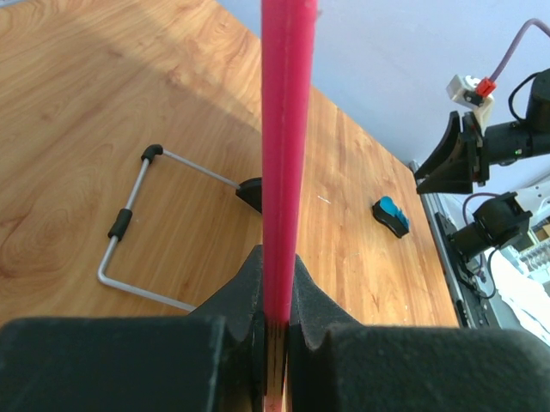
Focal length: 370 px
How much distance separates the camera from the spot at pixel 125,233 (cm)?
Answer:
28.9
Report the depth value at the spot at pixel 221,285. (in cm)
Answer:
32.0
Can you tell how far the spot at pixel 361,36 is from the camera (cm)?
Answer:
82.9
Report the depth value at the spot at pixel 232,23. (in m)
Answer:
0.721
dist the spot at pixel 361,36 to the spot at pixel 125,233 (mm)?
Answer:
741
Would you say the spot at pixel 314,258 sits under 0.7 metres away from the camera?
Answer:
yes
